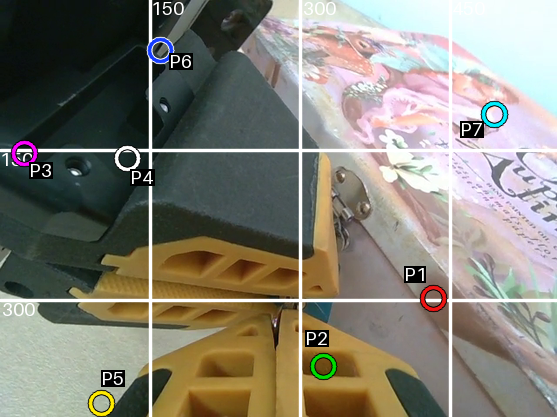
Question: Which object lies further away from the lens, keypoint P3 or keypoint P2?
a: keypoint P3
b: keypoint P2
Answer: b

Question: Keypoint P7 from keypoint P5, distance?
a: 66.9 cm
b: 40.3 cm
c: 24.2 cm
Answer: c

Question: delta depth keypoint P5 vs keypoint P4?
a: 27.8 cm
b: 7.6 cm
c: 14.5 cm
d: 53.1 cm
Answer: b

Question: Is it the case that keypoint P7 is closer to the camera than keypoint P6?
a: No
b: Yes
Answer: a

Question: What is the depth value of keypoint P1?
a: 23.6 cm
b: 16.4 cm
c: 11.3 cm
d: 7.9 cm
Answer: c

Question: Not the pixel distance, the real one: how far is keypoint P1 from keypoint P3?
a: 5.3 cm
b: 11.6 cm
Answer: b

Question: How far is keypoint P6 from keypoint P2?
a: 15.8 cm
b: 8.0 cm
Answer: b

